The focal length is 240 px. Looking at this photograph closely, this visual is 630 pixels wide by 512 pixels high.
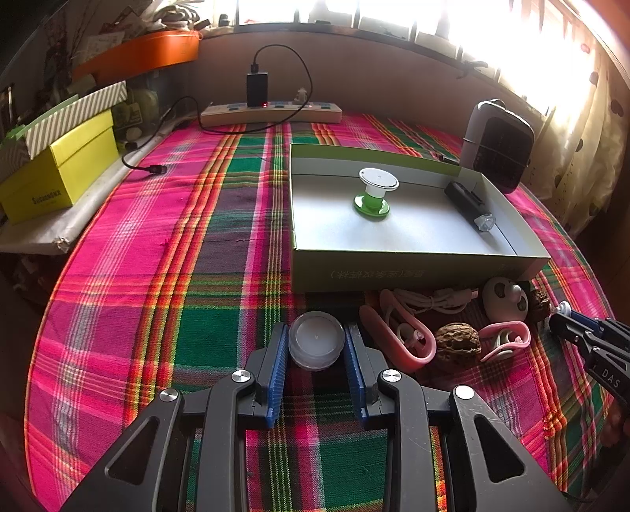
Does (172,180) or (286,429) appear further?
(172,180)

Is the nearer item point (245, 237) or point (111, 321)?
point (111, 321)

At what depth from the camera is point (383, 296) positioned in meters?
0.14

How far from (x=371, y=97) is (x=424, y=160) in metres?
0.37

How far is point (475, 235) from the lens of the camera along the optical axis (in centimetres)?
20.4

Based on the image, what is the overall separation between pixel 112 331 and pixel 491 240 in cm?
33.4

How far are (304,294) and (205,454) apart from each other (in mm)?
110

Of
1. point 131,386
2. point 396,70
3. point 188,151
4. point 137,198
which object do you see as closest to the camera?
point 131,386

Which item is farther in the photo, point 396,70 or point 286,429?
point 396,70

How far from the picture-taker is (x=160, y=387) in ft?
0.32

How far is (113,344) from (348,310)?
0.15 metres

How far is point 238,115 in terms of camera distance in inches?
13.53

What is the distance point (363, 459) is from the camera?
0.287 ft

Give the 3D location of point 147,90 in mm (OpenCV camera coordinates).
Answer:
(-315, -334, 281)

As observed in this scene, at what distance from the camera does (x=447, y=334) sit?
0.11 metres

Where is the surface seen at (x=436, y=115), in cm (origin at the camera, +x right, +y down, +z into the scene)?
(31.5, -39.4, 48.0)

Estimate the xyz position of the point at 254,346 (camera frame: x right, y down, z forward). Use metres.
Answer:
(-0.032, 0.042, 0.122)

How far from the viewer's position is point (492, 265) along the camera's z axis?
13.8cm

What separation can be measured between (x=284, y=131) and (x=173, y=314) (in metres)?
0.32

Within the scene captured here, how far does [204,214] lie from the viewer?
0.19 meters

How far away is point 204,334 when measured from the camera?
0.12 m

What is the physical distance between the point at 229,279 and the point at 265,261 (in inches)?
1.05

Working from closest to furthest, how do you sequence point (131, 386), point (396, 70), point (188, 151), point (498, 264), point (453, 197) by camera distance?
point (131, 386) → point (498, 264) → point (453, 197) → point (188, 151) → point (396, 70)
